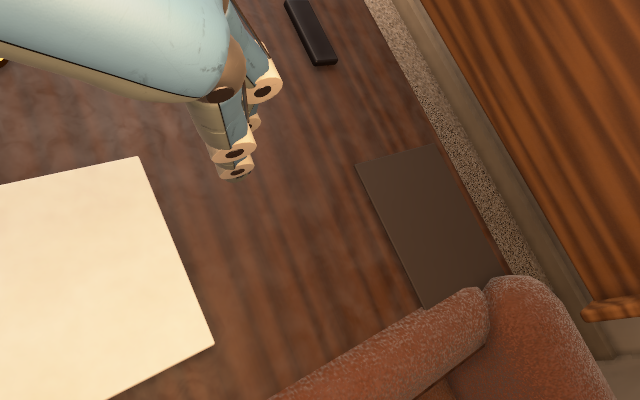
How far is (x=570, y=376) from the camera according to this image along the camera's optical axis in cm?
65.0

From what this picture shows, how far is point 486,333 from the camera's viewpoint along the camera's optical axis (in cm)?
70.3

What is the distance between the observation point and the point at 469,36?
39.54 inches

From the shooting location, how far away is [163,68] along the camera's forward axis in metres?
0.128

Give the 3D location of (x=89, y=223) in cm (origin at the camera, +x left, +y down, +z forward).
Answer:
(28.8, 2.9, 49.3)

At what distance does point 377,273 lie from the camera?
67.2cm

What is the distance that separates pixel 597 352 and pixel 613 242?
1413 mm

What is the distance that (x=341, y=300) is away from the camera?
0.623 metres

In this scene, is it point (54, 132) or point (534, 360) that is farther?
point (534, 360)

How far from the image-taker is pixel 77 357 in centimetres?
43.7

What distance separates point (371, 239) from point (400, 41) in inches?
73.30

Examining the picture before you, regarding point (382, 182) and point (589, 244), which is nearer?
point (382, 182)

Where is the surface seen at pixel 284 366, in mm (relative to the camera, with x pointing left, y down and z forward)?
(49, 231, 547)

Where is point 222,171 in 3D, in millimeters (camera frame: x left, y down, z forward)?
(64, -19, 259)

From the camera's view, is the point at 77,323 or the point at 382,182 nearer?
the point at 77,323

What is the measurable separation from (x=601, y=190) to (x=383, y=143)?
1.610 ft

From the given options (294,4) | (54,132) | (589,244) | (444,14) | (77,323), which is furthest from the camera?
(444,14)

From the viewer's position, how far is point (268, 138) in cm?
68.1

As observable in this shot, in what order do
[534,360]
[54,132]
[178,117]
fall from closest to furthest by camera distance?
[54,132], [178,117], [534,360]

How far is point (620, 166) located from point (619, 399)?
4.093ft

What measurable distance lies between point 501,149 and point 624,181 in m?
1.339

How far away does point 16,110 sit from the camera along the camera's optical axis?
0.524m

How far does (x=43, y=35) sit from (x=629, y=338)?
2.377m
